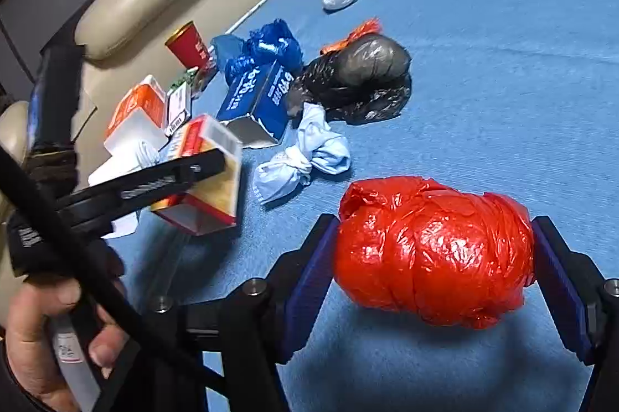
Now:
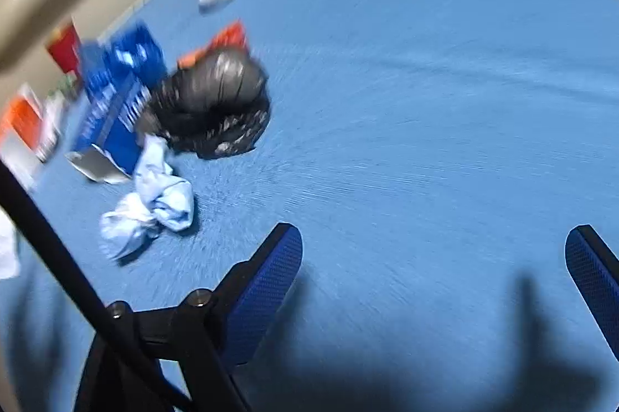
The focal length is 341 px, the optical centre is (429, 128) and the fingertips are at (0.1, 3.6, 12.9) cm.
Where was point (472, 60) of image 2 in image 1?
[576, 47]
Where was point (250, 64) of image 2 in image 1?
[398, 47]
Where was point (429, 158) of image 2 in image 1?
[546, 120]
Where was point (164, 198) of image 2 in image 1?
[325, 147]
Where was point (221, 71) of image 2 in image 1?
[375, 51]
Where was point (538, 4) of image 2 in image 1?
out of view
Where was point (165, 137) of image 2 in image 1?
[320, 106]
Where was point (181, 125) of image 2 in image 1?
[333, 97]
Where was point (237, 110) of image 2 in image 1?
[385, 85]
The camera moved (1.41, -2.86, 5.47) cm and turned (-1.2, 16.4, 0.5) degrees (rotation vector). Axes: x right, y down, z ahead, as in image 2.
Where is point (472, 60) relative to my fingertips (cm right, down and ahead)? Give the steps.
In image 1: (576, 47)
Lens distortion: too large to triangulate
Depth: about 24.7 cm
Right of the camera = (x - centre x) * depth / focal length = (472 - 429) * 24.7 / 341 = 3.1 cm
Down from the camera = (y - centre y) * depth / focal length = (60 - 128) * 24.7 / 341 = -4.9 cm
From the fingertips = (right, down, depth) - fingertips = (3.1, -4.9, 24.7) - (0.1, 3.6, 12.9) = (3.0, -8.5, 11.8) cm
Would closing now pinch that exact spot? no
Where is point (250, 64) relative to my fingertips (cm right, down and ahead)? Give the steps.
In image 1: (398, 47)
Lens distortion: too large to triangulate
Depth: about 19.0 cm
Right of the camera: about -11.2 cm
Down from the camera: about -4.0 cm
From the fingertips = (right, down, depth) - fingertips = (-11.2, -4.0, 19.0) - (0.1, 3.6, 12.9) = (-11.3, -7.6, 6.1) cm
Would closing now pinch that exact spot? no
